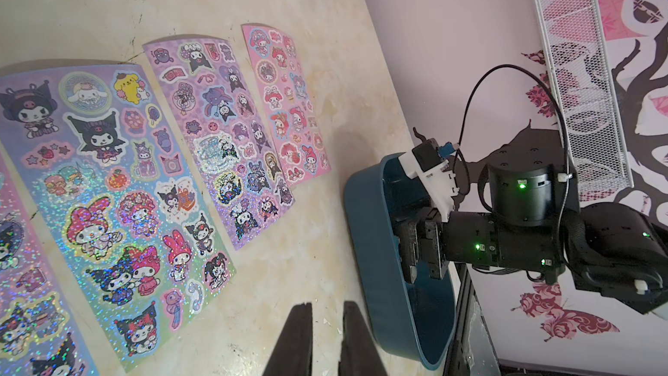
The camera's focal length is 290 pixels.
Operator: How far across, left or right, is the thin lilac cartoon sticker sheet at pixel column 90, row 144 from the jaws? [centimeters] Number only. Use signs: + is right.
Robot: -14.1
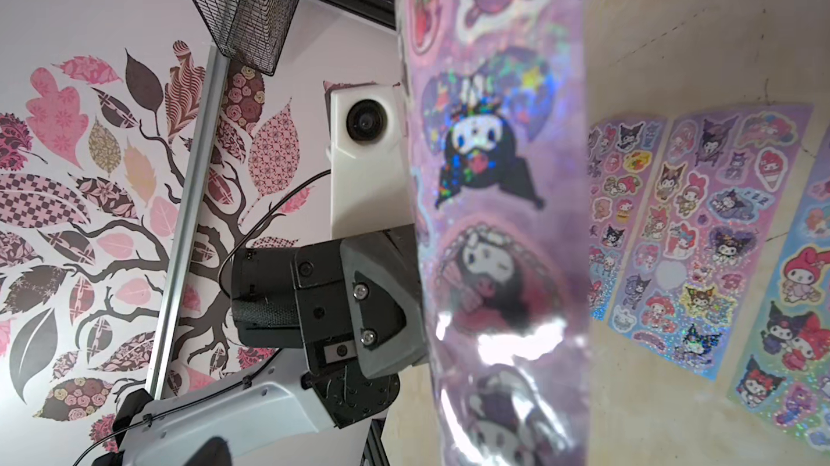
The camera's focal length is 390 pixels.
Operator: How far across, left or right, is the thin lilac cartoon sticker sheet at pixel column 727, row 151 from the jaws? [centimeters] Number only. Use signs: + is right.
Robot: 24.6
